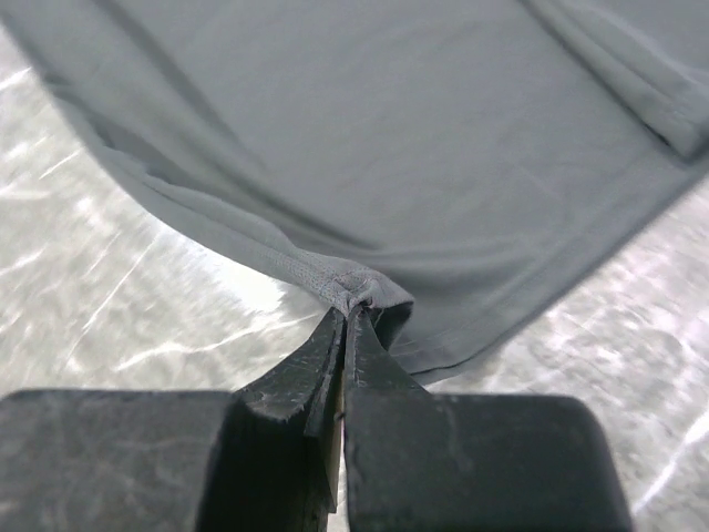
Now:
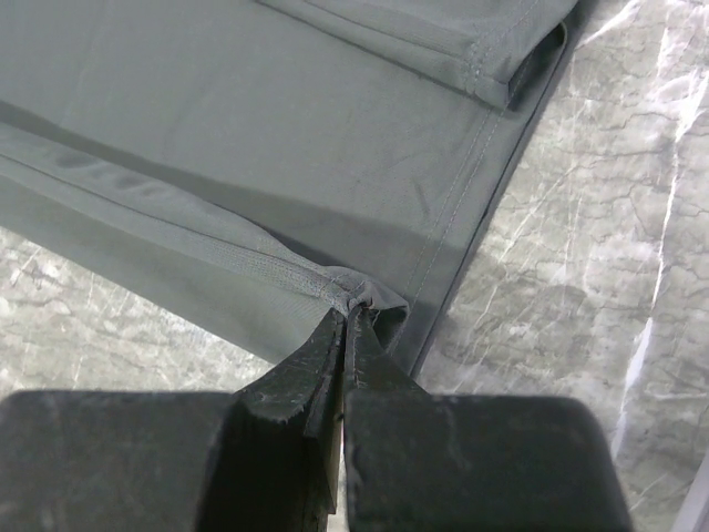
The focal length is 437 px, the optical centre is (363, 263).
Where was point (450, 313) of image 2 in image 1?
[551, 316]
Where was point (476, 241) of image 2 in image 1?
[602, 262]
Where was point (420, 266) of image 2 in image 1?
[541, 264]
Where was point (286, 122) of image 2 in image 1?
[467, 85]
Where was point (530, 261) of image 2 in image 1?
[642, 298]
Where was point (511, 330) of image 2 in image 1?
[601, 353]
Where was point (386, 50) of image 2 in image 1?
[591, 61]
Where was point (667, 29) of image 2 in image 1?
out of view
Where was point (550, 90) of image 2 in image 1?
out of view
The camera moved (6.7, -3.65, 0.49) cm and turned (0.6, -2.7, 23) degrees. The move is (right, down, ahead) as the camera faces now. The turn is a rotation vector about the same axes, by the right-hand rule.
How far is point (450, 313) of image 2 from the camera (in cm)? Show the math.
Same point in image 1: (551, 316)
Lens distortion: small
Without the rotation = (551, 316) rotated by (-0.6, 2.7, -23) degrees = (582, 238)
Disparity in x = 582 - 450 = 132 px
Pixels from centre = 582 - 363 = 219 px
Depth = (focal length * move right - pixels from centre * move ahead) / disparity = (437 * 6.7 - 219 * 0.49) / 132 = (2927.9 - 107.31) / 132 = 2820.59 / 132 = 21.4 cm
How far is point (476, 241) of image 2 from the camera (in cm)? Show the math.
Same point in image 1: (602, 262)
Lens distortion: small
Without the rotation = (602, 262) rotated by (-0.6, 2.7, -23) degrees = (609, 167)
Disparity in x = 609 - 476 = 133 px
Pixels from centre = 609 - 363 = 246 px
Depth = (focal length * move right - pixels from centre * move ahead) / disparity = (437 * 6.7 - 246 * 0.49) / 133 = (2927.9 - 120.54) / 133 = 2807.36 / 133 = 21.1 cm
